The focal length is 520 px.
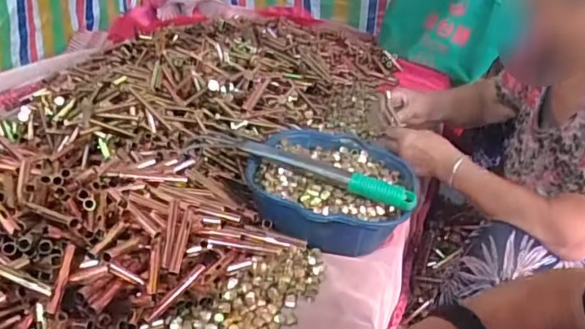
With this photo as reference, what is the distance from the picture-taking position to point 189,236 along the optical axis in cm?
58.8

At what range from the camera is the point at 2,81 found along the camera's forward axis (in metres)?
1.051

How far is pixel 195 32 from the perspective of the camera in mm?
1339

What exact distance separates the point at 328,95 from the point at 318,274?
1.996 ft

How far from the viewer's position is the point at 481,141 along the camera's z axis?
1.328 m

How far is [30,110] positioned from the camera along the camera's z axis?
0.903 metres

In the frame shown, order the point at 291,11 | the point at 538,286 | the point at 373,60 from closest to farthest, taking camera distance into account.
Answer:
the point at 538,286
the point at 373,60
the point at 291,11

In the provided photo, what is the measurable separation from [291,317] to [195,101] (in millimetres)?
487

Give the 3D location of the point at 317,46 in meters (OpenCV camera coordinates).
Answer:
(0.063, -0.296, 1.308)

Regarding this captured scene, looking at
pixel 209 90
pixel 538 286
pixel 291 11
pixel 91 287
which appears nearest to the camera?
pixel 538 286

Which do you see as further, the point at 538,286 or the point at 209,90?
the point at 209,90

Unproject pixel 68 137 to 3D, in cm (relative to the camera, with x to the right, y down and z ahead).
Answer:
(-37.0, -4.5, 85.8)

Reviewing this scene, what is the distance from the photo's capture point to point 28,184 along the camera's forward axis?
1.918ft

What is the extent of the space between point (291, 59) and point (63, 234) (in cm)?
73.3

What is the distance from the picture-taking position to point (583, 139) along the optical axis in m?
0.782

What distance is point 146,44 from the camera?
1.254m

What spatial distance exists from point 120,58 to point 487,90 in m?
0.816

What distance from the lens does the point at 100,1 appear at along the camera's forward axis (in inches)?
54.59

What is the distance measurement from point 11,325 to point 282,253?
29.2 centimetres

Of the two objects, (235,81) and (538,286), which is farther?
(235,81)

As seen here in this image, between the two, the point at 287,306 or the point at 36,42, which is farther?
the point at 36,42

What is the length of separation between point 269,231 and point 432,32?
96.0 centimetres

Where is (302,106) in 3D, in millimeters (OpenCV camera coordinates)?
(19, -115, 1033)
